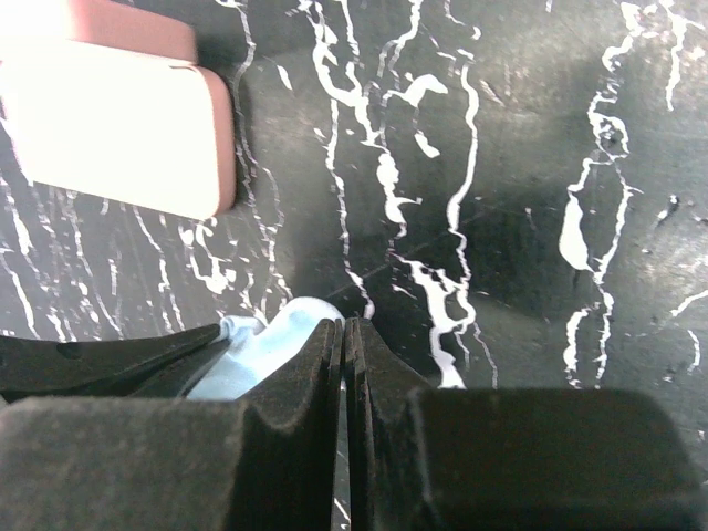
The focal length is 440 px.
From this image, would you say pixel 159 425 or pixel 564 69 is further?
pixel 564 69

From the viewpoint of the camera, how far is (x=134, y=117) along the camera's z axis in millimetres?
212

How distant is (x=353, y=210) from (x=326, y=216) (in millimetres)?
14

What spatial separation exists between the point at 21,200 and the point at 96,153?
0.13 meters

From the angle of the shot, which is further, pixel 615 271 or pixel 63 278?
pixel 63 278

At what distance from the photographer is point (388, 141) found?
0.17m

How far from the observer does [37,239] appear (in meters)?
0.32

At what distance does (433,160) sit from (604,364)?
10.2 cm

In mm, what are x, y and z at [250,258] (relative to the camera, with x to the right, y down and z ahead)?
(-55, -6, 229)

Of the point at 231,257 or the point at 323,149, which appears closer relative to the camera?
the point at 323,149

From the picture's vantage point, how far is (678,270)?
0.475 ft

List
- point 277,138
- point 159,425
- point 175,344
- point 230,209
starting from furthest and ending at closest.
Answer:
1. point 230,209
2. point 277,138
3. point 175,344
4. point 159,425

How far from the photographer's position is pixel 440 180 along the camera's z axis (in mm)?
171

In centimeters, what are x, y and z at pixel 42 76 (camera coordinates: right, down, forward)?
(-16.8, -10.4, 23.1)

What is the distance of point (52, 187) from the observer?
11.34 inches

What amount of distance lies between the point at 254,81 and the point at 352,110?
0.05 m

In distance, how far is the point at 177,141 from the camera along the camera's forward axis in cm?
20.4

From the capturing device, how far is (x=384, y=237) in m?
0.19

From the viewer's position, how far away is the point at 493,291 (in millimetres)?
176

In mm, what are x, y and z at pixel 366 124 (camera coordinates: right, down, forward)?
(5, -59, 177)

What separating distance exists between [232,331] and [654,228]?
17.1cm

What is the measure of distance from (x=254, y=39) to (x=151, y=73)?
0.05 meters

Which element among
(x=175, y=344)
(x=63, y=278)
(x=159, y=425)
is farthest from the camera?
(x=63, y=278)
